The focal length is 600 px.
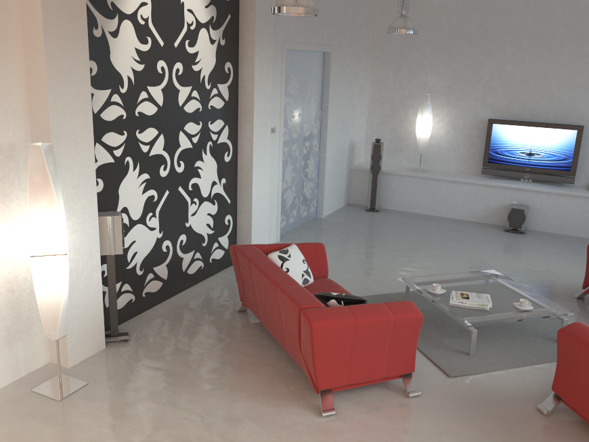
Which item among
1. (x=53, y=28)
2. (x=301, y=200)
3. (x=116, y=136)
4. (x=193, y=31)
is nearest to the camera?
(x=53, y=28)

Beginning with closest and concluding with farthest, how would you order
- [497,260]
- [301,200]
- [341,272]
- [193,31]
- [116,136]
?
[116,136], [193,31], [341,272], [497,260], [301,200]

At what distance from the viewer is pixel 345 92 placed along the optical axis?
31.0 ft

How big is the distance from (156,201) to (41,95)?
171 centimetres

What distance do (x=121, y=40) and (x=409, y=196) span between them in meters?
6.04

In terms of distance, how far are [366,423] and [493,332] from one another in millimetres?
2012

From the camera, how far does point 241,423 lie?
4.01 m

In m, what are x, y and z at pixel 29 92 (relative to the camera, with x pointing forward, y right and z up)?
(4.15, -1.83, 0.89)

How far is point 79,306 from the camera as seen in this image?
15.2ft

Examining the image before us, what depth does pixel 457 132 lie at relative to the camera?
32.4 feet

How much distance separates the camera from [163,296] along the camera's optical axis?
593cm

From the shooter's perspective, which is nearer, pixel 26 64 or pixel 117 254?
pixel 26 64

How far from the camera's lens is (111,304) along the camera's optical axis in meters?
5.00

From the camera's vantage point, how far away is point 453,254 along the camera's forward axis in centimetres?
778

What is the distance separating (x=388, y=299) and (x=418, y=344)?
100 cm

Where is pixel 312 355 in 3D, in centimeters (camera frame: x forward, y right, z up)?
(409, 12, -92)

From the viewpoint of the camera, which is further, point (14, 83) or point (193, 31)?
point (193, 31)

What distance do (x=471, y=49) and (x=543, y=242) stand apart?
10.7 feet

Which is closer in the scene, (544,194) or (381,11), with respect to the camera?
(544,194)

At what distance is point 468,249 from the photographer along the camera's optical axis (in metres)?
8.03

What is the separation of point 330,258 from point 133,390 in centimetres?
356

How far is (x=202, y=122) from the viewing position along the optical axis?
240 inches

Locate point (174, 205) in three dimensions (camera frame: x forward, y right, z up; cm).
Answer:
(587, -118, 15)
